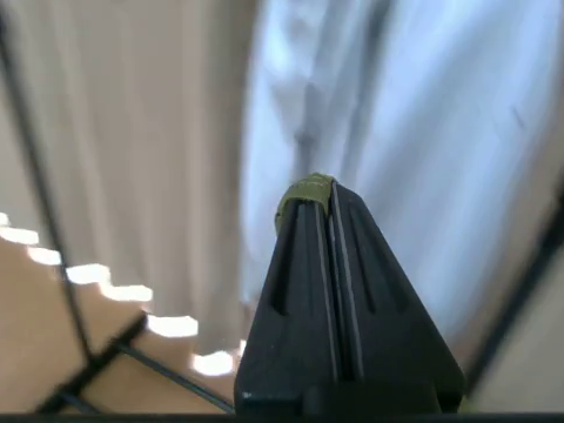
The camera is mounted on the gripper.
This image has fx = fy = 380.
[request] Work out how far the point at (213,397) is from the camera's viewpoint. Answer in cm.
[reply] 89.4
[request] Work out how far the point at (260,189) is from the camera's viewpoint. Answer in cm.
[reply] 51.1
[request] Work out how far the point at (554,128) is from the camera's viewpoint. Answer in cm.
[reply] 49.2
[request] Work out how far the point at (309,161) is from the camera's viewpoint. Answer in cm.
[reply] 40.5
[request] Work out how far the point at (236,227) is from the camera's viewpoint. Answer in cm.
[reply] 78.5
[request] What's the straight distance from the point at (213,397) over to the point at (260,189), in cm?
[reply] 61.6
